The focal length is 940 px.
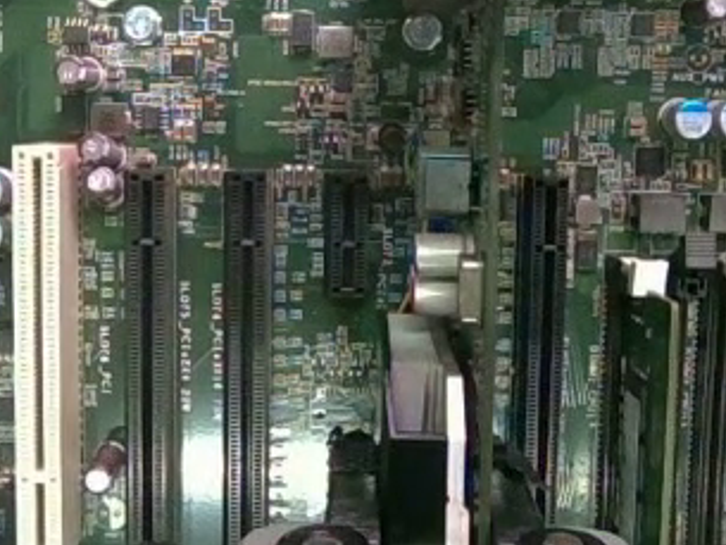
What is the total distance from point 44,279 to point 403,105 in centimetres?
8.1

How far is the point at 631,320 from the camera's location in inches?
7.58

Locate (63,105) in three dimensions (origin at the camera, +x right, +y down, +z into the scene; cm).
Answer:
(-6.3, -3.5, 19.5)

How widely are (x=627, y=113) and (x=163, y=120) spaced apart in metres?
0.098

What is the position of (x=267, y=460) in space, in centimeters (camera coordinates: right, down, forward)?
(-2.0, 4.0, 20.7)

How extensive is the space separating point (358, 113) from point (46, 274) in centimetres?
7.1

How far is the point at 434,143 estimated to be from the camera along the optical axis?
0.646ft

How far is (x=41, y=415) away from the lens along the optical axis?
7.69 inches

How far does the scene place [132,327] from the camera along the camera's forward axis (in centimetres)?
20.1

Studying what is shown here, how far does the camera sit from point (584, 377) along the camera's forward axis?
8.08 inches

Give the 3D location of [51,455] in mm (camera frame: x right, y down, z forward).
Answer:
(-63, 37, 195)

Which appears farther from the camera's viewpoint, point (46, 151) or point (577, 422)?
point (577, 422)

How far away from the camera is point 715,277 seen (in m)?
0.196

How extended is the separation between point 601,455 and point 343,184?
0.082 m

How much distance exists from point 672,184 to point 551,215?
2.8 cm

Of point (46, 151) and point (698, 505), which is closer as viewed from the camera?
point (46, 151)

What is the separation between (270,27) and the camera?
0.193 meters

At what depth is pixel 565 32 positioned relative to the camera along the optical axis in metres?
0.194

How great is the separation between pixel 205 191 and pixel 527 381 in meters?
0.079

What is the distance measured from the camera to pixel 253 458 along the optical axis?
207 millimetres
